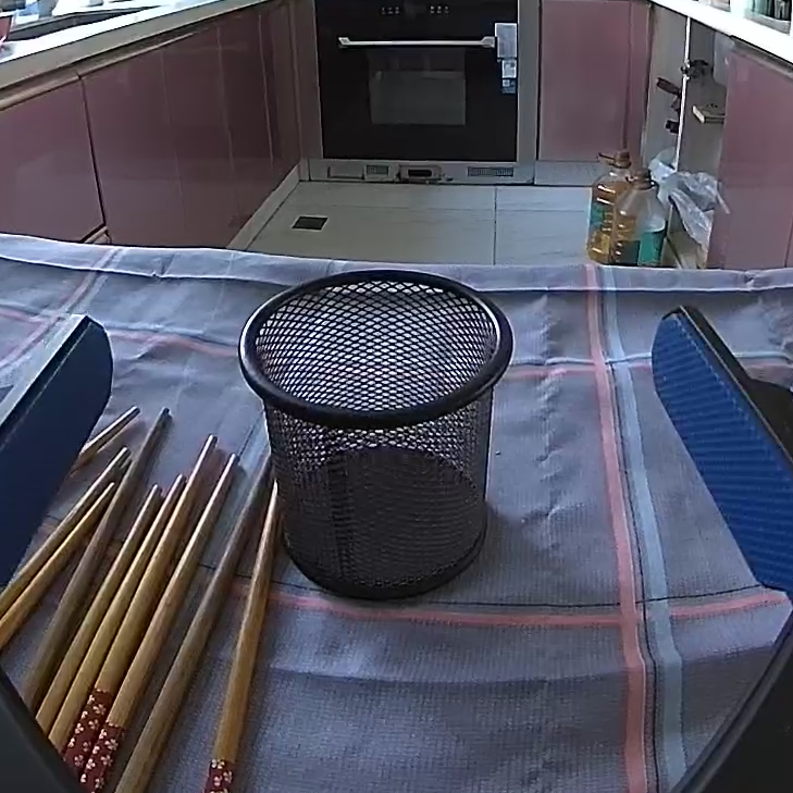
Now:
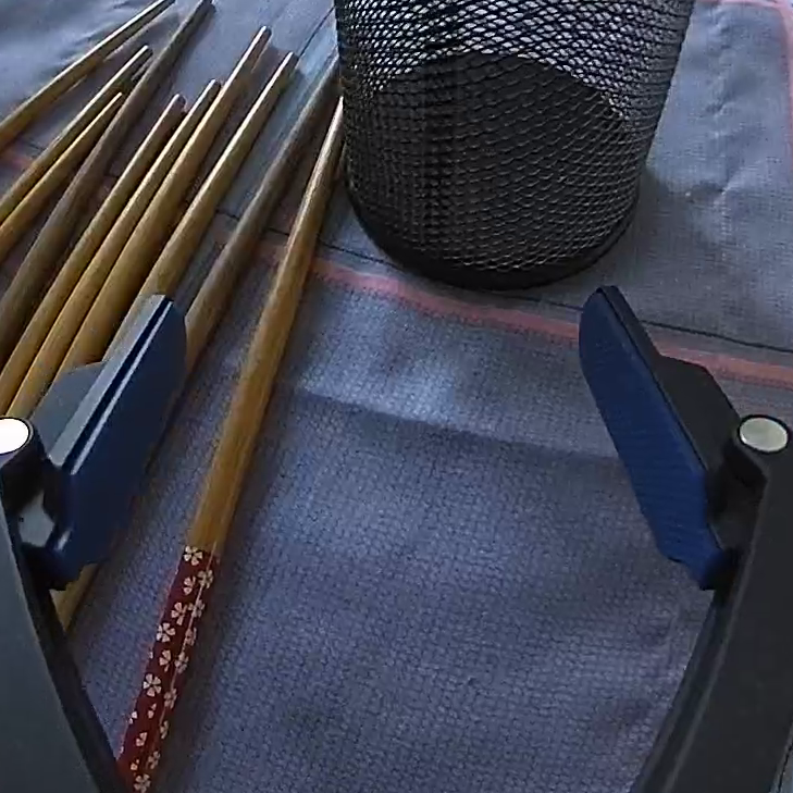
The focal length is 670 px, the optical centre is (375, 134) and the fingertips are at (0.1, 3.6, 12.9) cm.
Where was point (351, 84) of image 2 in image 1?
[282, 482]
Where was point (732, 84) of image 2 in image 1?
[556, 437]
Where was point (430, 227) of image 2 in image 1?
[343, 567]
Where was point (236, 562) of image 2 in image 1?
[246, 769]
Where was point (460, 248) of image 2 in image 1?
[365, 576]
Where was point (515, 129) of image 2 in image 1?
[394, 499]
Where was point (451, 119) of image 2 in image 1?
[351, 498]
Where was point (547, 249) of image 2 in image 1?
[424, 569]
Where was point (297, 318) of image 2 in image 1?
[263, 627]
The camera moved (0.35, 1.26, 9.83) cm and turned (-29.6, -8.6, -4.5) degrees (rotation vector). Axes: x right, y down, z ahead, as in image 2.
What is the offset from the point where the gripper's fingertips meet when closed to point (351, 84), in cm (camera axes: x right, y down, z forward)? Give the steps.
Same point in image 1: (282, 482)
Lens distortion: too large to triangulate
Depth by eye ≈ 14.5 cm
Right of the camera = (x - centre x) · depth / focal length = (351 - 375) · 14.5 / 670 = -0.5 cm
Down from the camera = (y - centre y) · depth / focal length = (84 - 134) · 14.5 / 670 = -1.1 cm
Offset = (right, down, depth) - fingertips = (-0.5, -1.1, 14.5) - (0.1, 3.6, 12.9) = (-0.6, -4.7, 1.6) cm
Between the fingers? no
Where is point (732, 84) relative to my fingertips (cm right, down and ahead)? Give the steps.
Same point in image 1: (556, 437)
Lens distortion: too large to triangulate
Depth by eye ≈ 19.8 cm
Right of the camera ≈ 11.8 cm
Down from the camera ≈ -1.7 cm
Offset = (right, down, depth) - fingertips = (11.8, -1.7, 19.8) - (0.1, 3.6, 12.9) = (11.7, -5.3, 6.9) cm
Between the fingers? no
